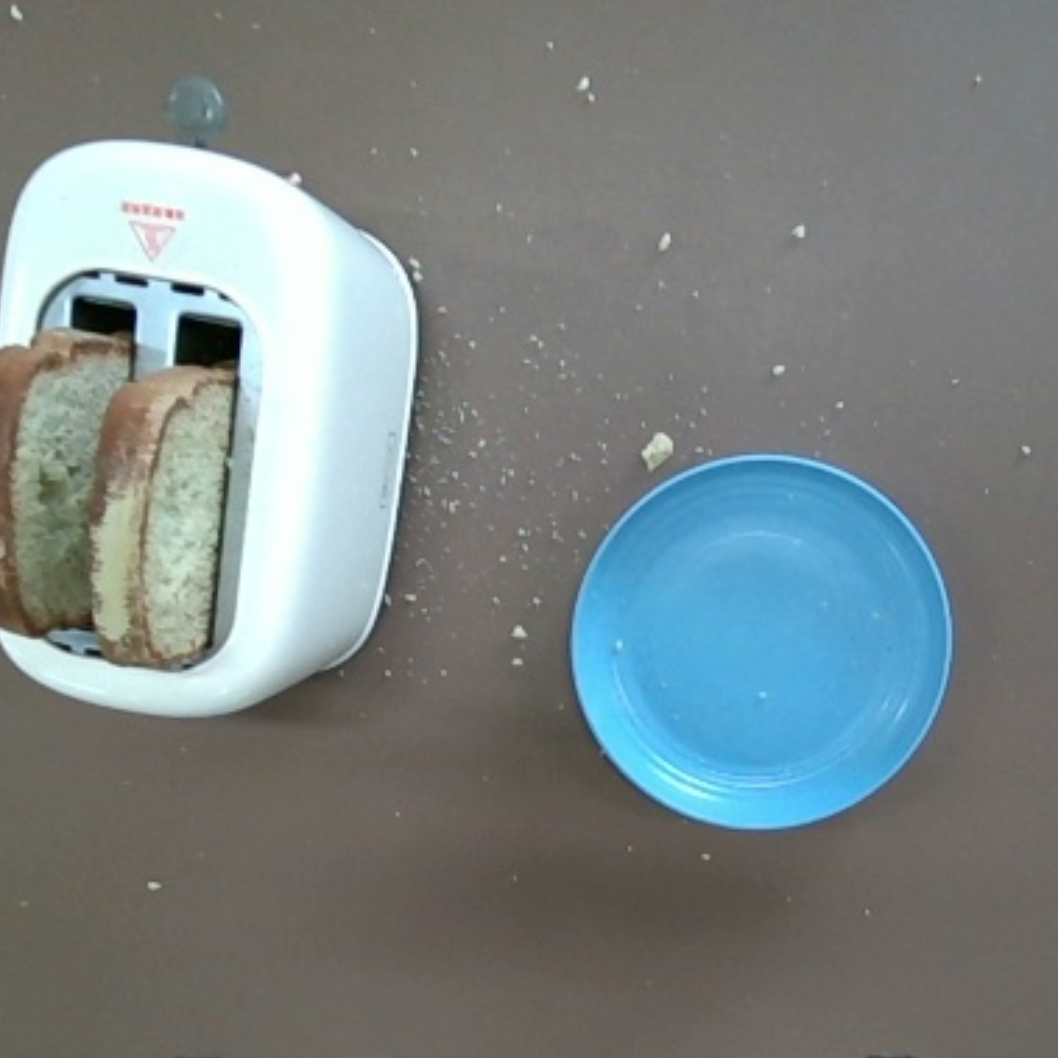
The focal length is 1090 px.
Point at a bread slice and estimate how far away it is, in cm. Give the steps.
Location: (40, 395)
Endpoints: (8, 628), (56, 331)
Apparent span = √((56 - 8)² + (628 - 331)²) = 301 px
Actual span ≈ 10.5 cm
Depth = focal length · actual span / apparent span = 1090 · 10.5 / 301 = 38.0 cm
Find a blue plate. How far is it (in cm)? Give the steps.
Location: (760, 626)
Endpoints: (573, 642), (950, 642)
Apparent span = 950 - 573 = 377 px
Actual span ≈ 19.7 cm
Depth = focal length · actual span / apparent span = 1090 · 19.7 / 377 = 57.0 cm
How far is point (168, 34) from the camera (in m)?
0.539
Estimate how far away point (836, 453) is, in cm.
56.8
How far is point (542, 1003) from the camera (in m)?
0.631
